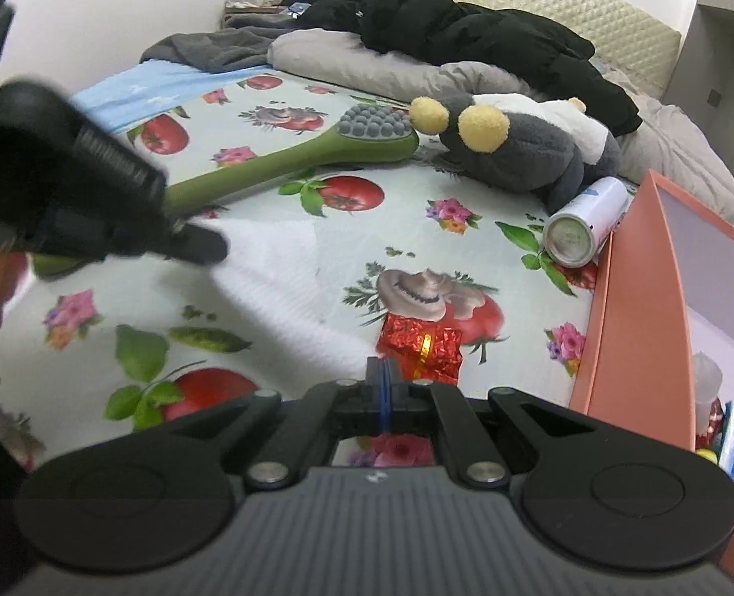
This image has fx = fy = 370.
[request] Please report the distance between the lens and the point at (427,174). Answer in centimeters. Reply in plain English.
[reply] Maybe 41.9cm.
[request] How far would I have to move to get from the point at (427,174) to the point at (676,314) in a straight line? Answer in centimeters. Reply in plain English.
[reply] approx 33.4cm
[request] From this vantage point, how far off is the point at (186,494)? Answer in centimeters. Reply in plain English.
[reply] Somewhere near 5.3cm.
